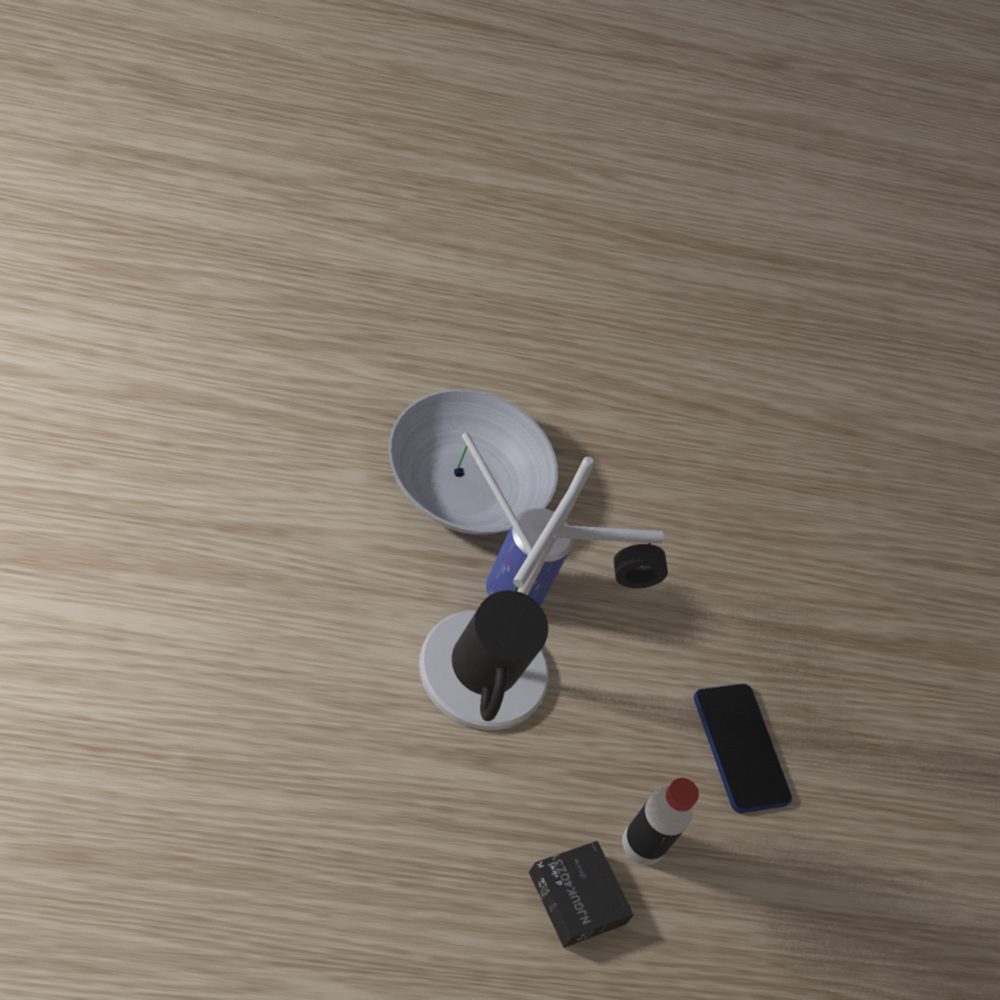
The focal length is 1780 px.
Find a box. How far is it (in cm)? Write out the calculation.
Position in the image: (580, 893)
Endpoints: (562, 853), (599, 934)
Apparent size = sqrt((599 - 562)^2 + (934 - 853)^2) = 89 px
Physical size: about 8.6 cm
Depth = focal length * physical size / apparent size = 1780 * 8.6 / 89 = 172.0 cm
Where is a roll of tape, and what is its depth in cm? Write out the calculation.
Position in the image: (643, 558)
Endpoints: (614, 569), (666, 562)
Apparent size = sqrt((666 - 614)^2 + (569 - 562)^2) = 52 px
Physical size: about 4.9 cm
Depth = focal length * physical size / apparent size = 1780 * 4.9 / 52 = 167.7 cm
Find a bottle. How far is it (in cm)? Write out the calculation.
Position in the image: (660, 822)
Endpoints: (644, 806), (680, 834)
Apparent size = sqrt((680 - 644)^2 + (834 - 806)^2) = 46 px
Physical size: about 4.4 cm
Depth = focal length * physical size / apparent size = 1780 * 4.4 / 46 = 170.3 cm
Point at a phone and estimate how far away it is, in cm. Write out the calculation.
Position in the image: (742, 748)
Endpoints: (721, 686), (764, 809)
Apparent size = sqrt((764 - 721)^2 + (809 - 686)^2) = 130 px
Physical size: about 14.4 cm
Depth = focal length * physical size / apparent size = 1780 * 14.4 / 130 = 197.2 cm
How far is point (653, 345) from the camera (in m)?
2.212
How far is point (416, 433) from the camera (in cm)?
201.2
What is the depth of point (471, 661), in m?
1.568
